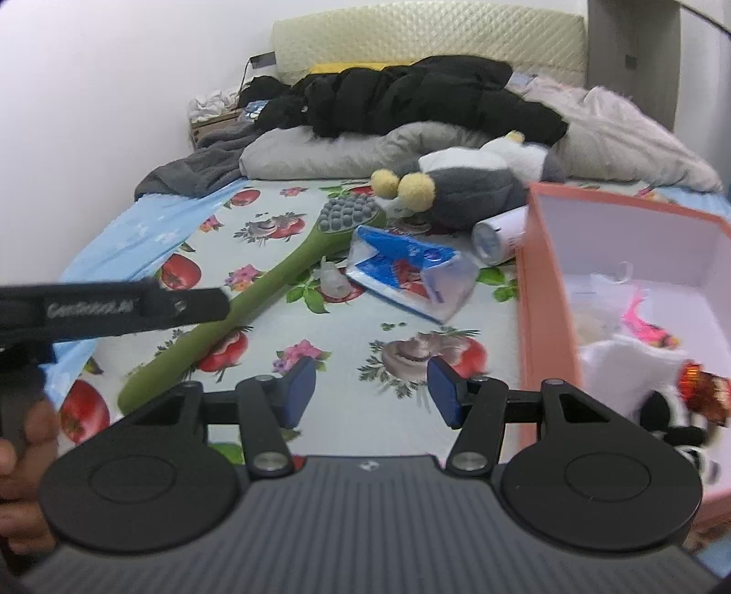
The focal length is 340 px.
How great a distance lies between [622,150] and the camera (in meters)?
0.578

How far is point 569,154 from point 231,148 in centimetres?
89.3

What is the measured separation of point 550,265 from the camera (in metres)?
0.230

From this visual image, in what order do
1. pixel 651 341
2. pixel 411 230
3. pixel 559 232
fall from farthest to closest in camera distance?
pixel 411 230 → pixel 559 232 → pixel 651 341

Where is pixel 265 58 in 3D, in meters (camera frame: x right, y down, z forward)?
(-0.656, -1.413, 1.705)

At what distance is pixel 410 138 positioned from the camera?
0.621 meters

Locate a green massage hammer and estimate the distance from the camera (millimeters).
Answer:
(274, 279), 412 millimeters

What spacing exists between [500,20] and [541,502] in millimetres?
2079

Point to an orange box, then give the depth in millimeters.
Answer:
(544,293), 244 millimeters

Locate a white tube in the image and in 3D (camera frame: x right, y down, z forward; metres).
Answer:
(498, 238), at (0.155, -0.057, 0.388)

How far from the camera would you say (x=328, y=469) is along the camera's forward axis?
59 mm

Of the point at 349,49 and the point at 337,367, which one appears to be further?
the point at 349,49

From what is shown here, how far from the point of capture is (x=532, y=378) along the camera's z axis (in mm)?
243

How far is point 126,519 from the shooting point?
0.036 m

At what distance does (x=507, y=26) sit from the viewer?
1.343 m

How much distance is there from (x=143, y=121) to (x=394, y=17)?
56.70 inches

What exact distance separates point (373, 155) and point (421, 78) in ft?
0.712

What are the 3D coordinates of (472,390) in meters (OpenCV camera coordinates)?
(0.032, 0.034, 0.101)

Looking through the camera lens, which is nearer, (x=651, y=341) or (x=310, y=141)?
(x=651, y=341)

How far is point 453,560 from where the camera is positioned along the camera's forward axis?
3.7 cm
